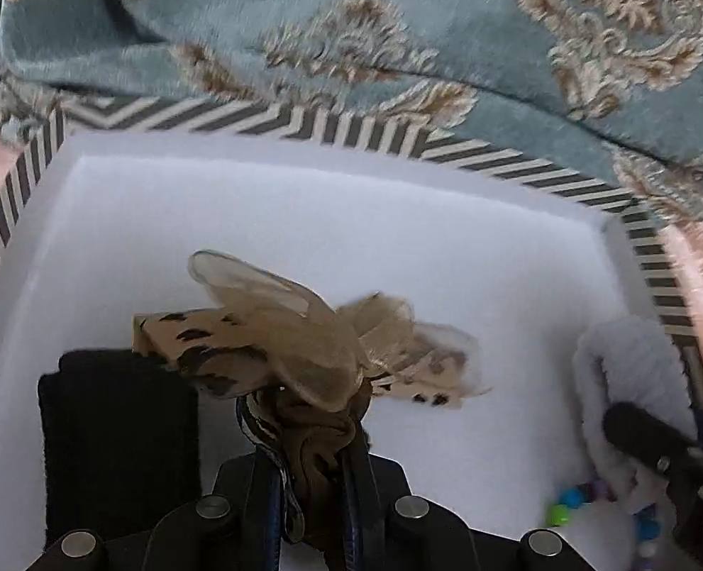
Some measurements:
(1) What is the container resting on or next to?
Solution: It is by a blue-green fabric with a brown and cream ornate floral design.
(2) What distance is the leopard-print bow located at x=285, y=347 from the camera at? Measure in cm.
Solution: The leopard-print bow located at x=285, y=347 sits about 9.5 cm away.
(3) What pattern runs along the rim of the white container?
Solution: The rim has dark and light diagonal stripes in a zigzag pattern.
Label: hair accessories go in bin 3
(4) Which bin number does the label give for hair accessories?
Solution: The label gives bin 3 for hair accessories.
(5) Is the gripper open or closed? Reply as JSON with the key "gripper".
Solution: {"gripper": "closed"}
